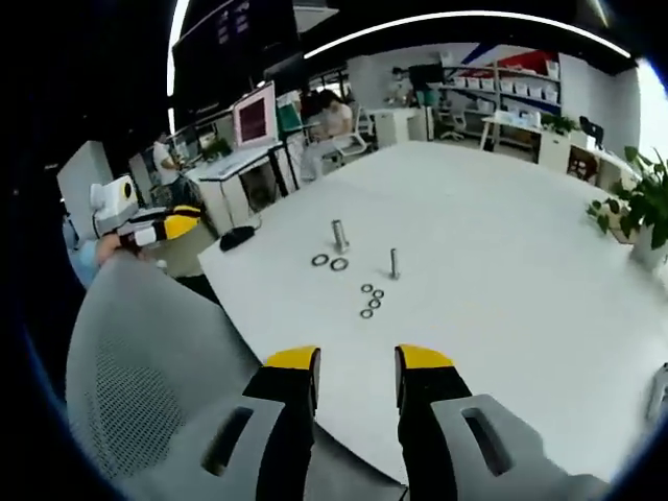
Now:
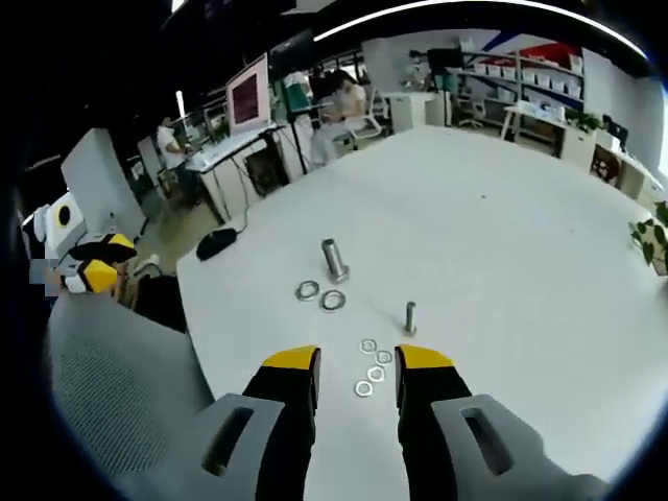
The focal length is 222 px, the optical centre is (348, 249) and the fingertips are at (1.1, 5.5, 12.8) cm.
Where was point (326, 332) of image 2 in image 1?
[333, 287]
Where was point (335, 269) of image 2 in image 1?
[340, 243]
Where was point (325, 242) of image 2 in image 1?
[333, 222]
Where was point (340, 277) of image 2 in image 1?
[344, 248]
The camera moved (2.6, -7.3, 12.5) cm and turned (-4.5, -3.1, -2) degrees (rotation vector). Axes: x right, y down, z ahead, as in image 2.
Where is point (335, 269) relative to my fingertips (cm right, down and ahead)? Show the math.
Match in image 1: (340, 243)
Lens distortion: small
Without the rotation = (340, 243) rotated by (4.5, 3.1, 2) degrees = (353, 225)
Disparity in y = 225 - 269 = -44 px
Pixels from centre = 225 - 249 = -24 px
Depth = (focal length · move down - pixels from centre · move ahead) / disparity = (222 · (-7.3) - (-24) · 12.5) / (-44) = (-1620.6 - (-300)) / (-44) = -1320.6 / (-44) = 30.0 cm
Right of the camera = (x - centre x) · depth / focal length = (335 - 348) · 30.0 / 222 = -1.8 cm
Down from the camera = (y - centre y) · depth / focal length = (269 - 249) · 30.0 / 222 = 2.7 cm
From the fingertips = (right, down, depth) - fingertips = (-1.8, 2.7, 30.0) - (1.1, 5.5, 12.8) = (-2.9, -2.8, 17.2) cm
Between the fingers? no
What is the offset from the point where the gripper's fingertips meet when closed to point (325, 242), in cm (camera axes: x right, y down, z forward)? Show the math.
Match in image 1: (333, 222)
Lens distortion: small
Without the rotation = (333, 222) rotated by (4.5, 3.1, 2) degrees = (346, 204)
Disparity in y = 204 - 242 = -38 px
Pixels from centre = 204 - 249 = -45 px
Depth = (focal length · move down - pixels from centre · move ahead) / disparity = (222 · (-7.3) - (-45) · 12.5) / (-38) = (-1620.6 - (-562.5)) / (-38) = -1058.1 / (-38) = 27.8 cm
Right of the camera = (x - centre x) · depth / focal length = (325 - 348) · 27.8 / 222 = -2.9 cm
Down from the camera = (y - centre y) · depth / focal length = (242 - 249) · 27.8 / 222 = -0.9 cm
From the fingertips = (right, down, depth) - fingertips = (-2.9, -0.9, 27.8) - (1.1, 5.5, 12.8) = (-4.0, -6.4, 15.0) cm
Between the fingers? no
